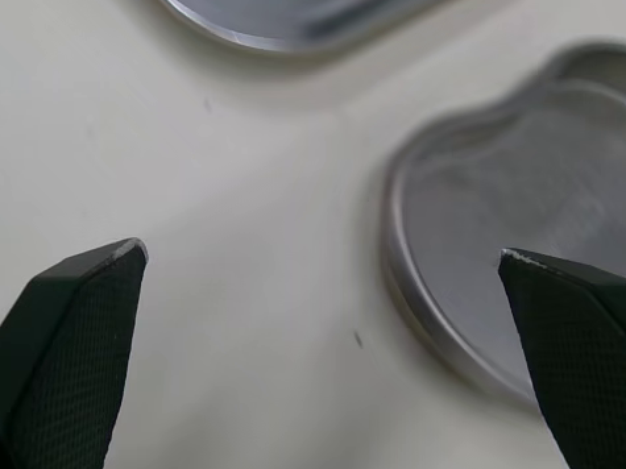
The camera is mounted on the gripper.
Comparing how far pixel 610,44 and pixel 314,443 are from the camera, the nearer is pixel 314,443.
Along the camera's viewing axis, pixel 446,231 is 17.6 centimeters out.
The difference in camera distance, pixel 388,121 minus pixel 525,262, is 9.7 centimeters.
Pixel 438,67 and pixel 190,15 differ in depth, and the closer of them is pixel 190,15.
The distance separating pixel 438,67 and pixel 388,121 is roughly 3.9 centimeters.
